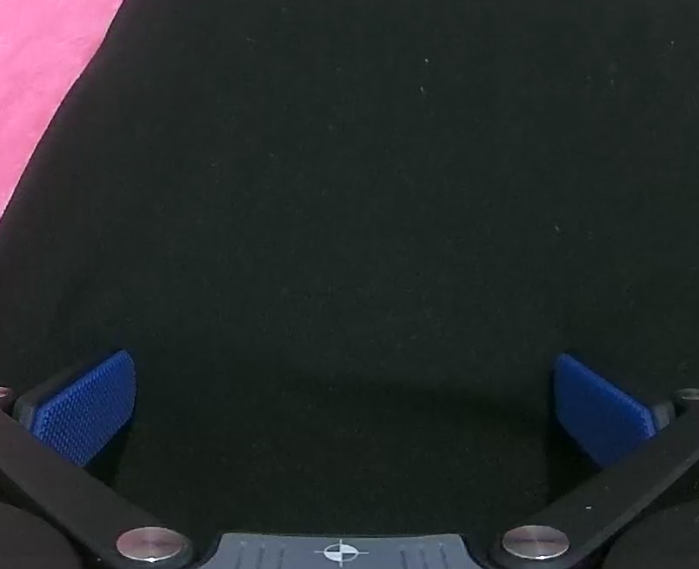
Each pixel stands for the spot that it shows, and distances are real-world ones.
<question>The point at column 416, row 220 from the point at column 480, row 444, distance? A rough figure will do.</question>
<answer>6 centimetres</answer>
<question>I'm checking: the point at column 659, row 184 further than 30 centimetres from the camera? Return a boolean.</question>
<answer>false</answer>
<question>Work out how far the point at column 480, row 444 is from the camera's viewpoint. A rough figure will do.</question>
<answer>14 centimetres</answer>
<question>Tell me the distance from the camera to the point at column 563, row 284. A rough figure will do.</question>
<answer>16 centimetres</answer>
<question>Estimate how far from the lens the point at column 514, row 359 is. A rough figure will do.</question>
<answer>15 centimetres</answer>
